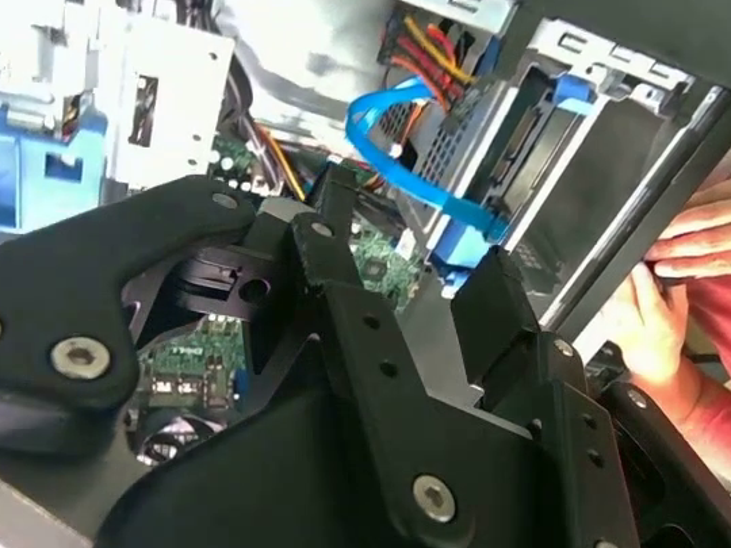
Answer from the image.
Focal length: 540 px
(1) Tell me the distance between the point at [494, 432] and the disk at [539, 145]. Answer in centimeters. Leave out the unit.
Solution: 18.2
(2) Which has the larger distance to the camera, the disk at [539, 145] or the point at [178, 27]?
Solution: disk at [539, 145]
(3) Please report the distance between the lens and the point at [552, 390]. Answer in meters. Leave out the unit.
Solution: 0.102
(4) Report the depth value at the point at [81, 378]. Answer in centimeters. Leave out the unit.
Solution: 6.3
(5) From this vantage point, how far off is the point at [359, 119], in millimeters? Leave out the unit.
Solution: 235
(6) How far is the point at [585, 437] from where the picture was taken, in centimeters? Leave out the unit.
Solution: 9.0
